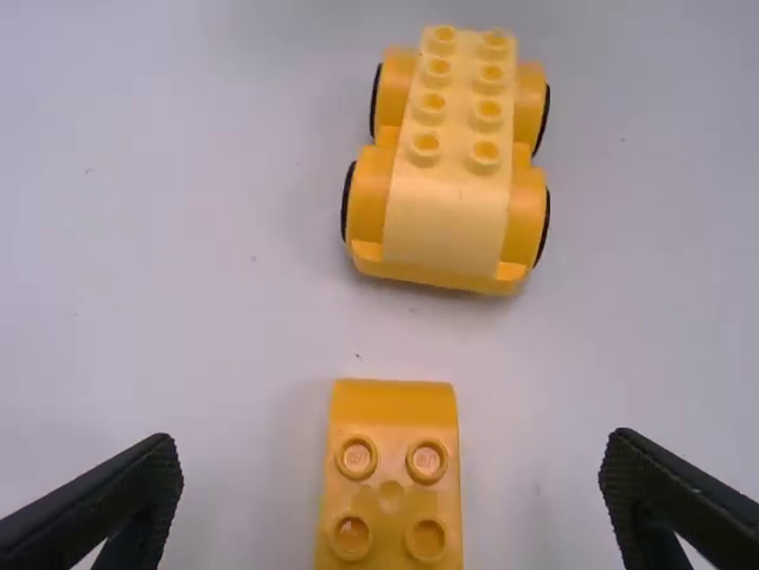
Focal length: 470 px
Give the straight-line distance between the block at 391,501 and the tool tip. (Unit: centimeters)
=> roughly 1.7cm
